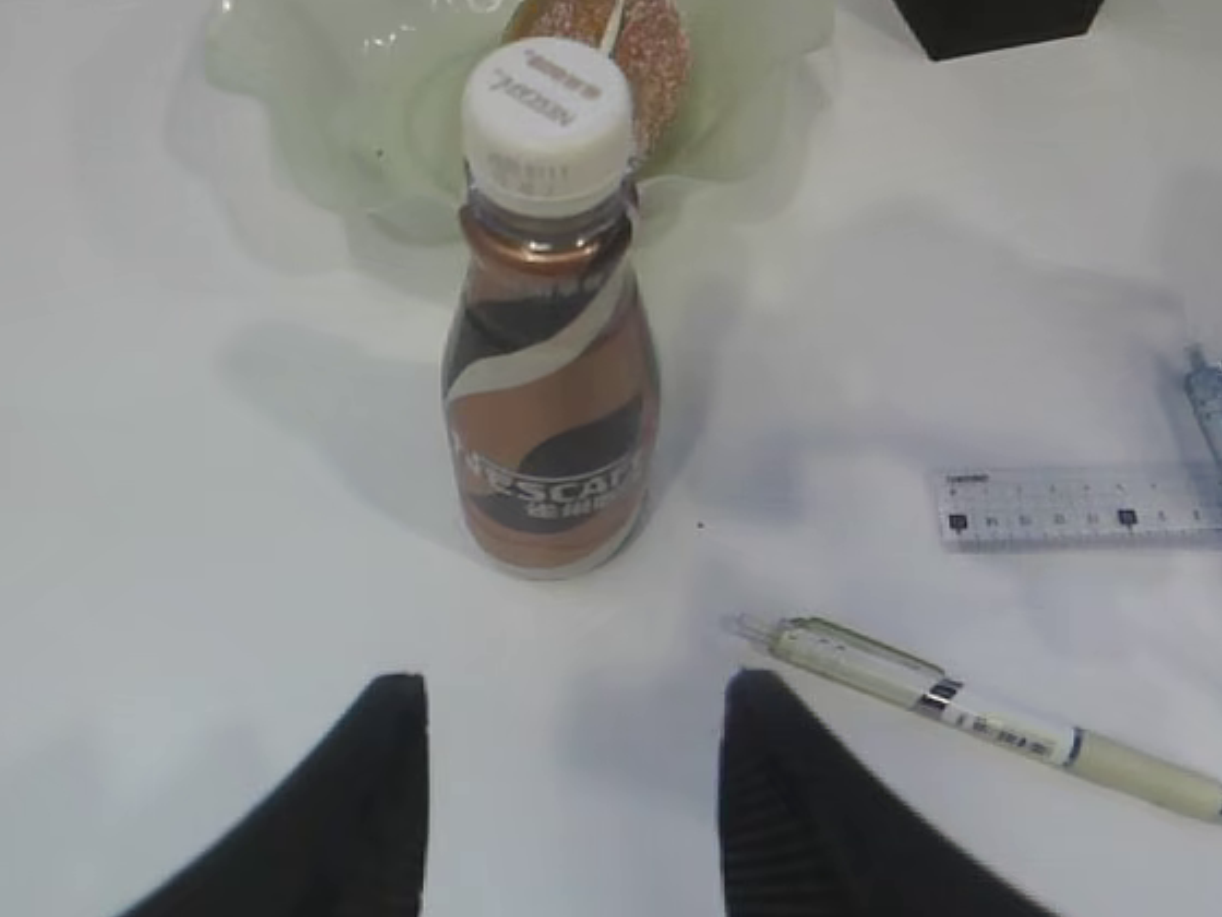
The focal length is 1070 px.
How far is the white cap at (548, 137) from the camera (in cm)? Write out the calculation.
True size: about 3.4 cm
Edge pixels: (548, 38), (548, 217)
Size in the image = 217 - 38 = 179 px
Distance from the camera = focal length * true size / size in the image = 1070 * 3.4 / 179 = 20.3 cm
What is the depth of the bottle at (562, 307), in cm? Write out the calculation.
True size: about 4.1 cm
Edge pixels: (461, 307), (642, 307)
Size in the image = 642 - 461 = 181 px
Distance from the camera = focal length * true size / size in the image = 1070 * 4.1 / 181 = 24.2 cm
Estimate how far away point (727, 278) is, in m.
0.39
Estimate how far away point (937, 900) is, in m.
0.07
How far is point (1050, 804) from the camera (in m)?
0.29
